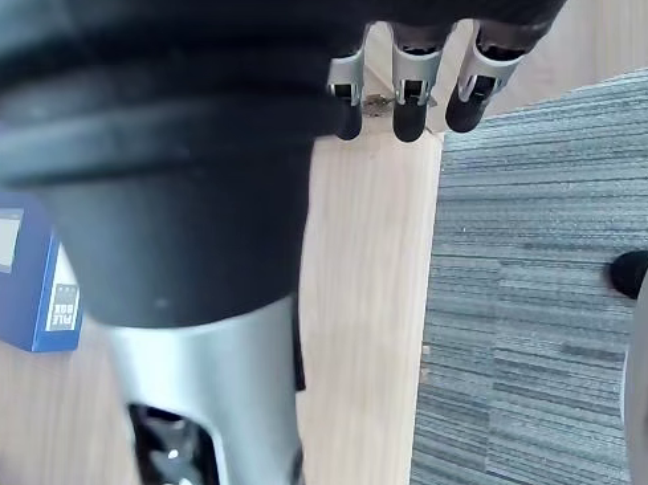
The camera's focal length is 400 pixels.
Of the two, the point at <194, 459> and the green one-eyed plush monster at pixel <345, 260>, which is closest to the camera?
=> not in frame
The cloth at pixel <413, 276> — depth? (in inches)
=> not visible
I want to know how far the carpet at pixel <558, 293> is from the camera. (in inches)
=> approximately 21.5 in
